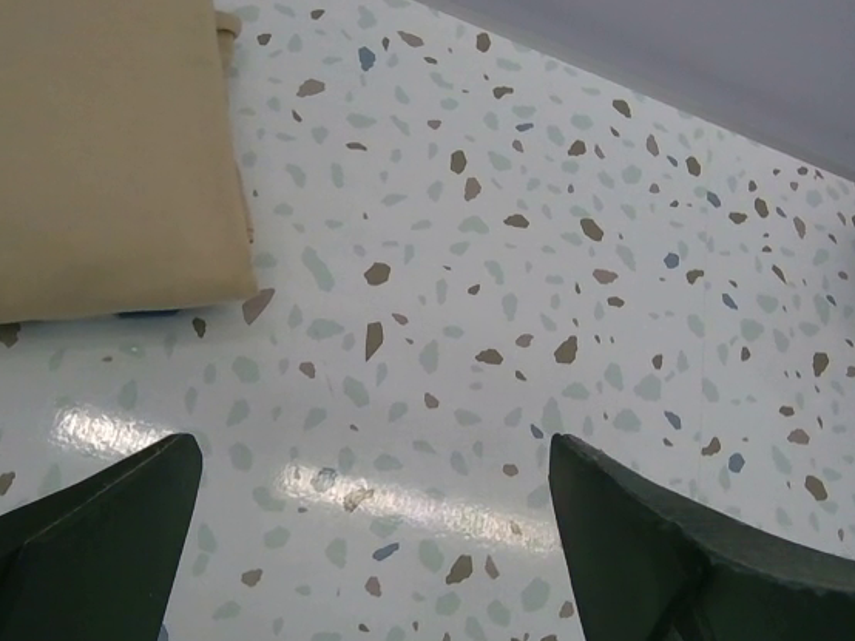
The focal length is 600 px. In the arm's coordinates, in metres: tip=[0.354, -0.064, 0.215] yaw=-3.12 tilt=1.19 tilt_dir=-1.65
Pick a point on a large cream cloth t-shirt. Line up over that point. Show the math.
Large cream cloth t-shirt: at (71, 187)
Going straight down, the gripper lands at: (292, 507)
Gap right in the image ≈ -0.124 m
Gap up in the image ≈ 0.146 m
Image right, in the arm's axes = (cos(yaw), sin(yaw)) = (cos(-3.12), sin(-3.12)) = (-1.000, -0.022)
Image up, in the arm's axes = (-sin(yaw), cos(yaw)) = (0.022, -1.000)
Move = gap right × image right + gap up × image up = -0.124 × (-1.000, -0.022) + 0.146 × (0.022, -1.000) = (0.127, -0.143) m
Target = tip + move = (0.354, -0.064) + (0.127, -0.143) = (0.481, -0.207) m
Length of the move = √(0.127² + (-0.143)²) = 0.191 m
Already lined up (within 0.02 m)? 0.191 ≥ 0.02, so no
